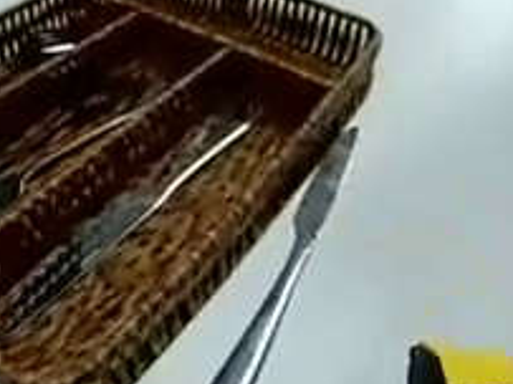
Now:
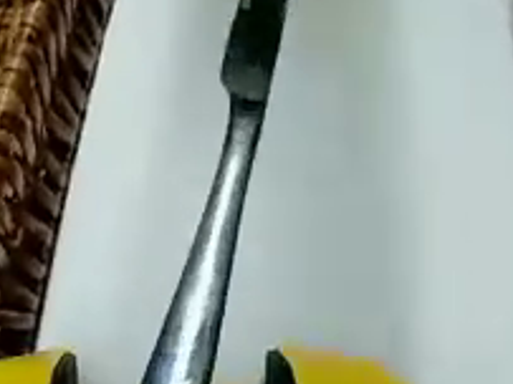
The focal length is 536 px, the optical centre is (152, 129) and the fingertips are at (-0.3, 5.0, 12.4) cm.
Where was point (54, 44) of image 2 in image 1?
[271, 185]
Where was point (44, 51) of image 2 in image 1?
[265, 187]
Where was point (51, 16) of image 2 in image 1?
[278, 170]
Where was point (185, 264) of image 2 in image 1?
[256, 315]
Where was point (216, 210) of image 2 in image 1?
[280, 292]
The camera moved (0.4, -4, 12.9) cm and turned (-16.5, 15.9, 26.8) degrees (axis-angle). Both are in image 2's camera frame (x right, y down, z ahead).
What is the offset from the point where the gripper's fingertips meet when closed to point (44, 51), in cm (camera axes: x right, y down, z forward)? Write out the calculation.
Match in image 1: (265, 187)
Lens distortion: too large to triangulate
Estimated depth: about 14.6 cm
Right of the camera = (x - centre x) * depth / focal length = (44 - 152) * 14.6 / 536 = -2.9 cm
Down from the camera = (y - centre y) * depth / focal length = (51 - 129) * 14.6 / 536 = -2.1 cm
Offset = (right, down, depth) - fingertips = (-2.9, -2.1, 14.6) - (-0.3, 5.0, 12.4) = (-2.6, -7.1, 2.2) cm
Is that point where the fingertips would close? no
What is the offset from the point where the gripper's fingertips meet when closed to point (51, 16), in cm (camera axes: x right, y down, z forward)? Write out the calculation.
Match in image 1: (278, 170)
Lens distortion: too large to triangulate
Estimated depth: about 15.0 cm
Right of the camera: about -2.9 cm
Down from the camera: about -3.3 cm
Offset = (right, down, depth) - fingertips = (-2.9, -3.3, 15.0) - (-0.3, 5.0, 12.4) = (-2.6, -8.3, 2.6) cm
Is that point where the fingertips would close? no
